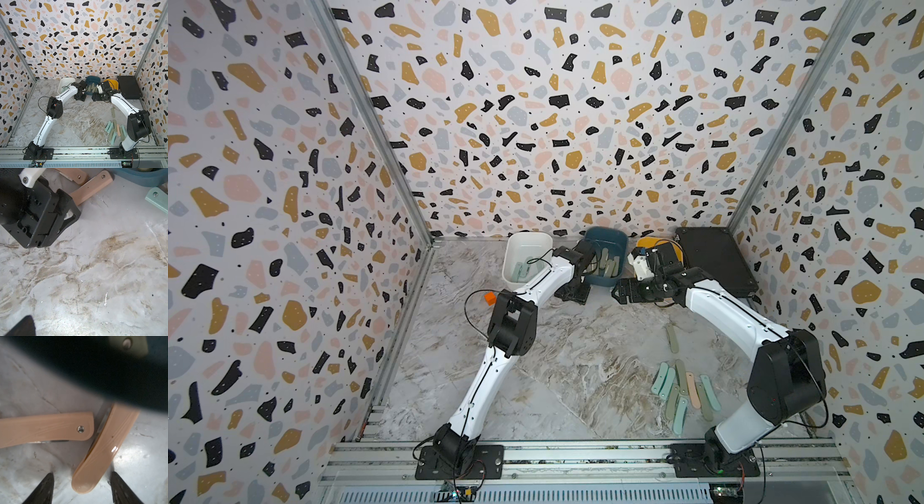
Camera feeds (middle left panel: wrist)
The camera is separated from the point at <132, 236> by 0.230m.
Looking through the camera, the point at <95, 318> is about 0.254m away.
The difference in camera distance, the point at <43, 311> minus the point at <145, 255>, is 0.071m.
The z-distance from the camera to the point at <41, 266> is 0.296m.
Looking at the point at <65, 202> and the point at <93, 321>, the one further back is the point at <93, 321>.
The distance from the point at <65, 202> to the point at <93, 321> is 0.164m.
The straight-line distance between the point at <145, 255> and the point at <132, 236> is 0.031m.
